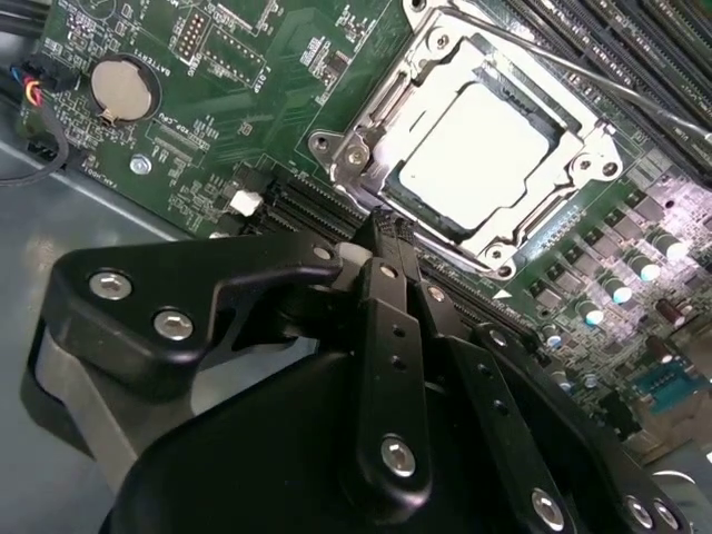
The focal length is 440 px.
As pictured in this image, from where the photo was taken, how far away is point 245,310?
0.313 feet

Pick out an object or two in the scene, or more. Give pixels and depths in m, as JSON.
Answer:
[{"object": "cpu", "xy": [480, 145], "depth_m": 0.154}]

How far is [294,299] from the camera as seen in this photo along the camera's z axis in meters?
0.106

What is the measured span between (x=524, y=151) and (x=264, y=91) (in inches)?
3.70

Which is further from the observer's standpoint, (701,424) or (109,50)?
(701,424)

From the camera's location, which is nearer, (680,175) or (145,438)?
(145,438)

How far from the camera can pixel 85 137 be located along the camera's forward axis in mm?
162

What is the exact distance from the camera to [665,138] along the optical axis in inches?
6.27

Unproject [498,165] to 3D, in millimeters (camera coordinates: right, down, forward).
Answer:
(52, -36, 158)

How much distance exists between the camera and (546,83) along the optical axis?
0.490 ft

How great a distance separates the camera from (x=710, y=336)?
0.632 ft

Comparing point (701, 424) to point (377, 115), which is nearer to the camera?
point (377, 115)

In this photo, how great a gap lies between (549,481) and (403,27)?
13.5 centimetres

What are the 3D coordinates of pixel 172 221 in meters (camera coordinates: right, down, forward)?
(-0.074, -0.018, 0.179)

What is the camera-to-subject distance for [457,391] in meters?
0.088

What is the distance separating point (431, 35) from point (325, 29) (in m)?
0.034

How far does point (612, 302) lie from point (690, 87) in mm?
91

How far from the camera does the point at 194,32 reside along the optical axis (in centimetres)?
14.4
